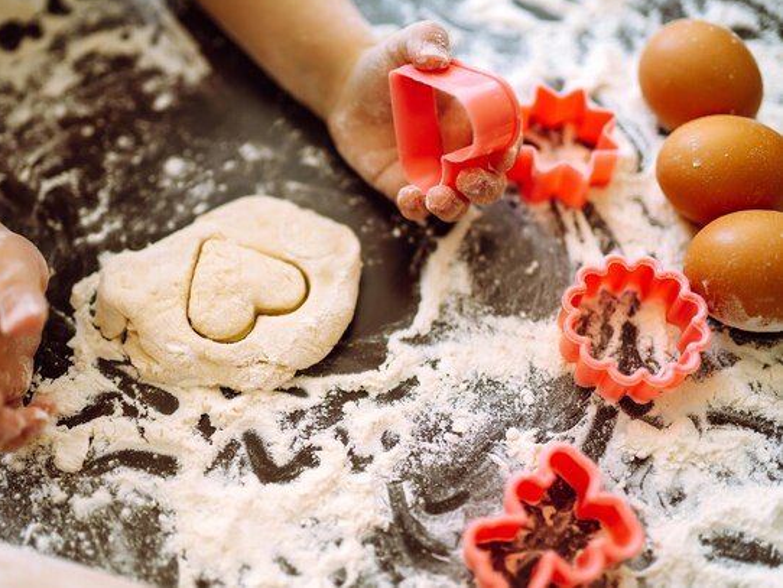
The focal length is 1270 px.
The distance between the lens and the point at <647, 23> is 60 centimeters.
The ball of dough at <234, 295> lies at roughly 50 centimeters from the camera.
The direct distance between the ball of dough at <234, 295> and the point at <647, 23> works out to 25 centimeters.
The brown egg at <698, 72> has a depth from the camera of 53 centimeters.
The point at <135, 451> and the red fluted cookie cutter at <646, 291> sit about 21 centimeters from each other.
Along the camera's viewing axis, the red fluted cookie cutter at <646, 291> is 51 centimeters out.
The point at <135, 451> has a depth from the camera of 48 centimeters.
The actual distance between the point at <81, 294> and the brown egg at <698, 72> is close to 27 centimeters.
